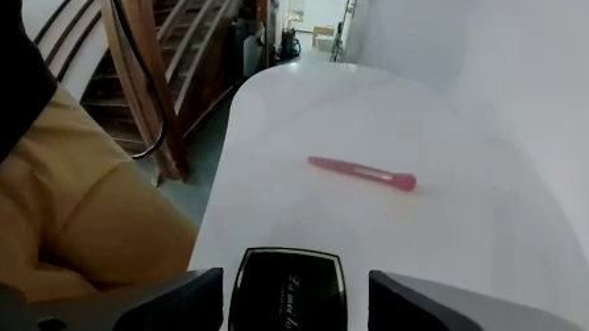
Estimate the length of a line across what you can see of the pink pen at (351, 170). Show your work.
Real span ≈ 12.3 cm
Endpoints: (309, 162), (415, 184)
Span in pixels = √((415 − 309)² + (184 − 162)²) = 108 px
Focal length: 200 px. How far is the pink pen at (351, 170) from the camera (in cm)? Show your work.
Distance from the camera = focal length × real span ÷ span in pixels = 200 × 12.3 ÷ 108 = 22.8 cm
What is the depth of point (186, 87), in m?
1.331
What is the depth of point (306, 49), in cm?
378.9
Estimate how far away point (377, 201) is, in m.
0.190
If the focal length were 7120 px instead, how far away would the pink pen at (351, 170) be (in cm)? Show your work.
Distance from the camera = focal length × real span ÷ span in pixels = 7120 × 12.3 ÷ 108 = 810.9 cm
